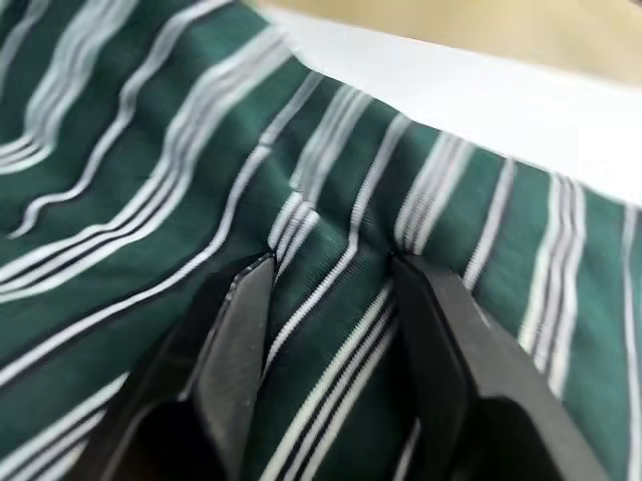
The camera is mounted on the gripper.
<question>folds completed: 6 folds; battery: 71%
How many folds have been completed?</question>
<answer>6 folds have been completed.</answer>
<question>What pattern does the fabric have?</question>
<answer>It has white stripes on a dark green background, some single and some in groups.</answer>
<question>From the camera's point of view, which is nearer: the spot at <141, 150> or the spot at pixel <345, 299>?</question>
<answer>spot at pixel <345, 299></answer>
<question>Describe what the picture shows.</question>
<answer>Two dark gripper fingers are pressed against a rumpled dark green cloth with white stripes, with a blurry white and tan background behind it.</answer>
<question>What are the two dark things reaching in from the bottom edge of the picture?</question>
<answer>Gripper fingers</answer>
